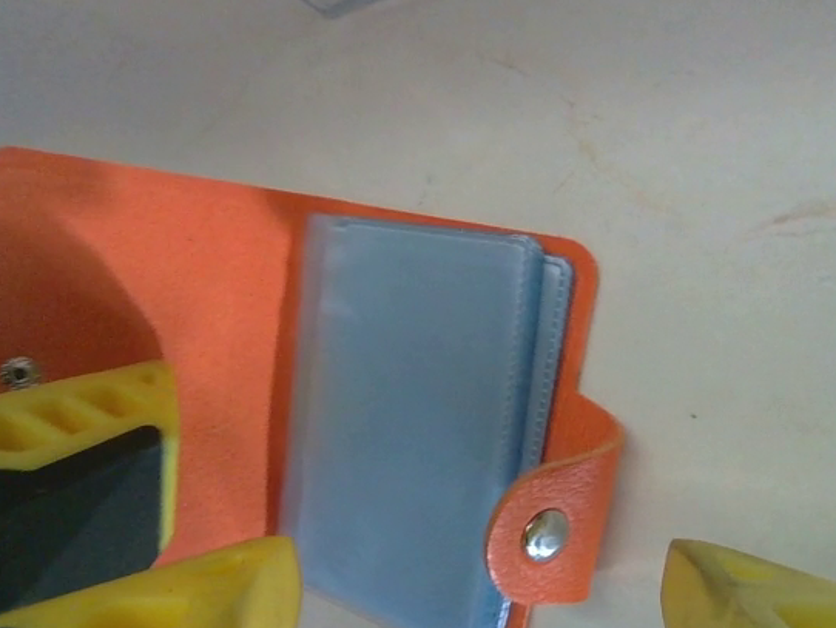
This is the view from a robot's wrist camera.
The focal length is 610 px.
The distance separating the orange card holder @ column 151, row 290 from the fingertips is 10.3 cm.
